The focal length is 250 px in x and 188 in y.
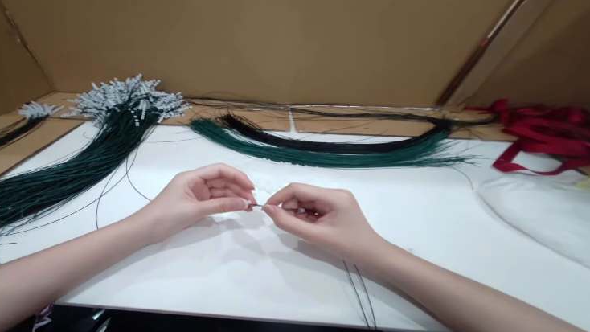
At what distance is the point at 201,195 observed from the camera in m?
0.25

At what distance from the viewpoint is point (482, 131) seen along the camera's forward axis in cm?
60.7

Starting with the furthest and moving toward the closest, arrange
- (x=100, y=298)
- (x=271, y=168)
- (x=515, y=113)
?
(x=515, y=113), (x=271, y=168), (x=100, y=298)

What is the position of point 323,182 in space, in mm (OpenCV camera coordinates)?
(39, 33, 383)

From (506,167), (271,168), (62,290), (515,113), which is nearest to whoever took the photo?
(62,290)

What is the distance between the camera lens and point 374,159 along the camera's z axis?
0.46m

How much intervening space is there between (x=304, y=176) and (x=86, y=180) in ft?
1.01

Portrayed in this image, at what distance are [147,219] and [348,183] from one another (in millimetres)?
281

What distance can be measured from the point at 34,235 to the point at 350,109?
65.5 cm

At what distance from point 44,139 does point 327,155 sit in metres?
0.51

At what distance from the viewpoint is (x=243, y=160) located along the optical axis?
0.40m

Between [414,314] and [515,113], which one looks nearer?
[414,314]

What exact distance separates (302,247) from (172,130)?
1.223 ft

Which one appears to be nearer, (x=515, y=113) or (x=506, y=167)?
(x=506, y=167)

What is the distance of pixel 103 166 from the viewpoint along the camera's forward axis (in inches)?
12.66

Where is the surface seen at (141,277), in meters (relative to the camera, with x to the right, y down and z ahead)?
(-0.143, 0.142, 0.208)

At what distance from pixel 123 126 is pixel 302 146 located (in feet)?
1.05

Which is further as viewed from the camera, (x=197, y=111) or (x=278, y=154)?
(x=197, y=111)

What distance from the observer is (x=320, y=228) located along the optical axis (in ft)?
0.73

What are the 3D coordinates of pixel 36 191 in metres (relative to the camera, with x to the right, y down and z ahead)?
(-0.302, 0.038, 0.239)

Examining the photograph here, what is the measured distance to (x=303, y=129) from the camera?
535mm

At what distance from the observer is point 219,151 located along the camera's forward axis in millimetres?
413

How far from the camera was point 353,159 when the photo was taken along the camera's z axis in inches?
17.89
